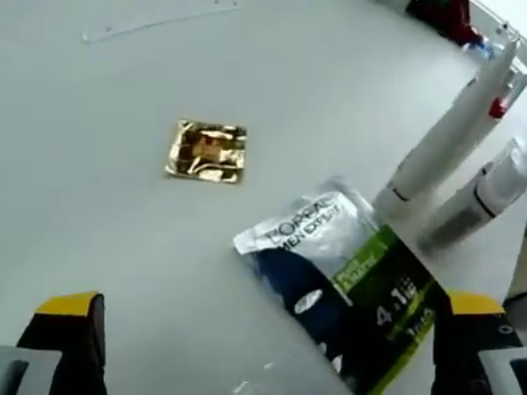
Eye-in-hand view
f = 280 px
Jaw opening for the gold foil sachet seen at [208, 151]? Measure in cm.
Answer:
Approx. 6 cm
What's the camera depth reading for the gold foil sachet seen at [208, 151]? Measure in cm.
Answer:
Approx. 24 cm
